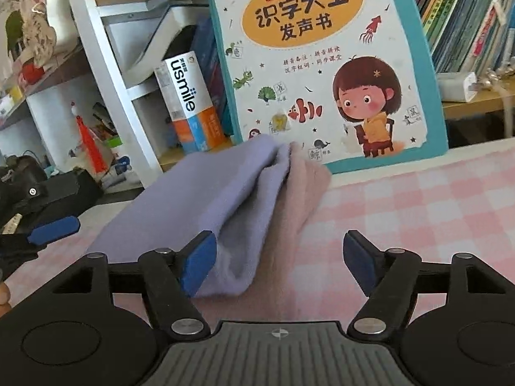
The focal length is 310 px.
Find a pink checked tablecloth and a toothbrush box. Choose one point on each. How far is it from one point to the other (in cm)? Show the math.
Pink checked tablecloth: pixel (475, 218), depth ~ 19.4 cm
Toothbrush box: pixel (189, 102), depth ~ 41.9 cm
Difference in the image plane ~ 29.8 cm
Depth difference = 41.9 - 19.4 = 22.5 cm
Straight-line distance = sqrt(difference in the image plane**2 + depth difference**2) = sqrt(29.8**2 + 22.5**2) = 37.3 cm
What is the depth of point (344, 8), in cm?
30.7
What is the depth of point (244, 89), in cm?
36.8
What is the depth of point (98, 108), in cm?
66.0
